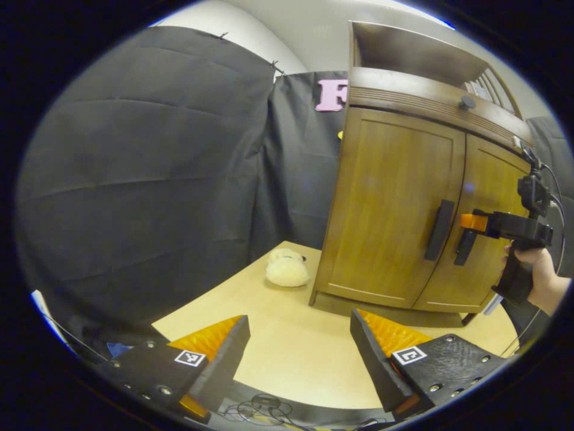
Which one is less deep in the scene, the spot at [235, 260] or the spot at [293, 314]?
the spot at [293, 314]
Estimate depth: the spot at [195, 208]. In mm, please.
812 mm
Guess how far the spot at [432, 285] is from the lens. In mm, please.
352 mm
Say the depth of the spot at [358, 305]. In mm, please.
513 mm
The spot at [222, 119] and the spot at [344, 348]: which of them is farther from the lens?
the spot at [222, 119]
Length of the straight line joining the spot at [344, 348] and the spot at [293, 314] in mm?
181 mm
Give an estimate of the distance between the spot at [195, 208] and the spot at [222, 119]. In mm, please.
522 mm
